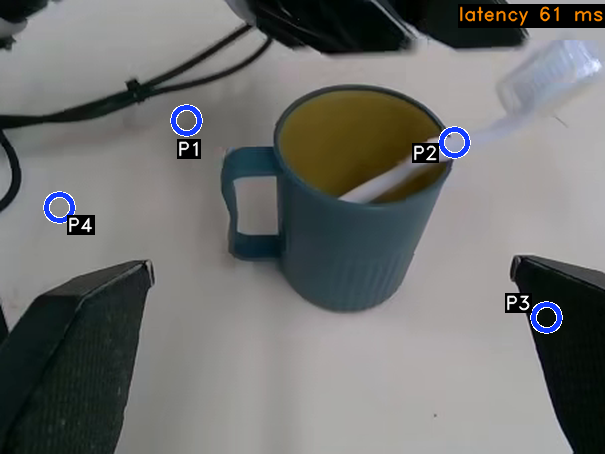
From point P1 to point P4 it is 4 in.
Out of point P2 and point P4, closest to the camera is point P2.
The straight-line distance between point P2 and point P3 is 6 in.
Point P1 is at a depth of 14 in.
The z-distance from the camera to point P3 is 4 in.
